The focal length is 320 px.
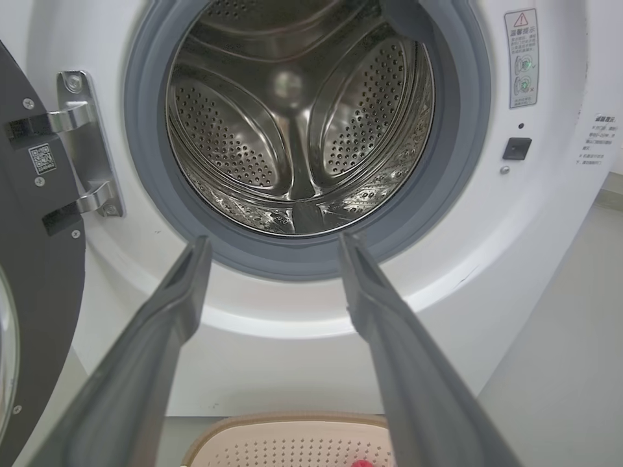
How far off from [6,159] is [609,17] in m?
0.474

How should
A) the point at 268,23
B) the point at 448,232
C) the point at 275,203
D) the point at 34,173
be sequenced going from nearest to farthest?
the point at 34,173
the point at 448,232
the point at 268,23
the point at 275,203

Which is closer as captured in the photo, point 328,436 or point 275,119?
point 328,436

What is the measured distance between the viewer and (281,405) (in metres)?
0.525

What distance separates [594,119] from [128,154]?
0.439 m

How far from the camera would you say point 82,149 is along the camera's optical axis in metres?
0.283

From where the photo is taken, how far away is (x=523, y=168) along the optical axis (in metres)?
0.347

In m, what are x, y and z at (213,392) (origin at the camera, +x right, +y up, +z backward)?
(-0.152, -0.247, -0.491)

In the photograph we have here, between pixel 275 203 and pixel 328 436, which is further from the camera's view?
pixel 275 203

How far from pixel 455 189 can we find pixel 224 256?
267 mm

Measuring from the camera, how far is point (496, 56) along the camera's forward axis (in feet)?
0.936

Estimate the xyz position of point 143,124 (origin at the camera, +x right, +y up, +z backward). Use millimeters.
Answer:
(-158, 102, -284)

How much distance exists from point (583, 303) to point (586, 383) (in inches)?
10.68

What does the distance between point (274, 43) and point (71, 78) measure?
1.382ft

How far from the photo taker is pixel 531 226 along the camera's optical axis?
1.193ft

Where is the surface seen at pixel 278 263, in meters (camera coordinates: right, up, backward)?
(-0.041, -0.036, -0.391)

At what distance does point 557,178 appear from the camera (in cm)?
33.5

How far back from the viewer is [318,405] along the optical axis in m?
0.533

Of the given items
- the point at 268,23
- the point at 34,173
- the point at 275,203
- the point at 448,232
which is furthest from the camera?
the point at 275,203

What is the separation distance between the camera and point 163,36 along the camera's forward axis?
0.811 ft

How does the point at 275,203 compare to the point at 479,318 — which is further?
the point at 275,203

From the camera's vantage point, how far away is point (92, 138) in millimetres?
280

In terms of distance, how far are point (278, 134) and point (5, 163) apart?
0.525 metres
